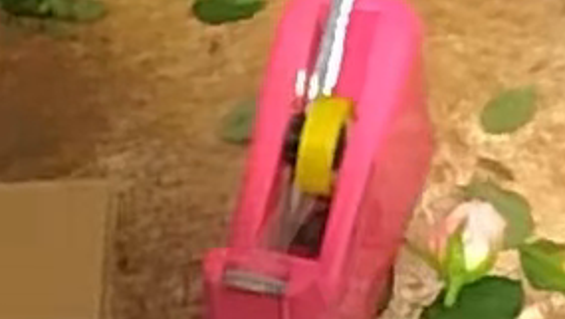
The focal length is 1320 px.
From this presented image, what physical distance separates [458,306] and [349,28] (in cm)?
14.7

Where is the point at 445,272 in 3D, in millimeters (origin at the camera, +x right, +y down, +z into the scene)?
(81, 56, 654)

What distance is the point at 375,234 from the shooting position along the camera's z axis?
0.658 metres

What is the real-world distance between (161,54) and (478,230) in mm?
223

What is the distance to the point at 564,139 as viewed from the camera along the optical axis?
714mm

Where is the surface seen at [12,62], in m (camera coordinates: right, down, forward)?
(-0.154, -0.056, 0.779)

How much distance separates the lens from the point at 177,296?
68.2cm

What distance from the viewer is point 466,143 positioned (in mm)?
722

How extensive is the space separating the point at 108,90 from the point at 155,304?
5.55 inches

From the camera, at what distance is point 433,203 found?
68.9cm

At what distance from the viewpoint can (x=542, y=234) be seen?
67.8 centimetres

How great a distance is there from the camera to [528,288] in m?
0.658

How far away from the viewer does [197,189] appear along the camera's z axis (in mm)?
719

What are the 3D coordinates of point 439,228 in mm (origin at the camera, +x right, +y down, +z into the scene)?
(78, 35, 656)

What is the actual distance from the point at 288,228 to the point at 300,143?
4.1 centimetres

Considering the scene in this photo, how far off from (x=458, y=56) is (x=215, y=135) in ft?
0.487

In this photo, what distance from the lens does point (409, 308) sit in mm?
658
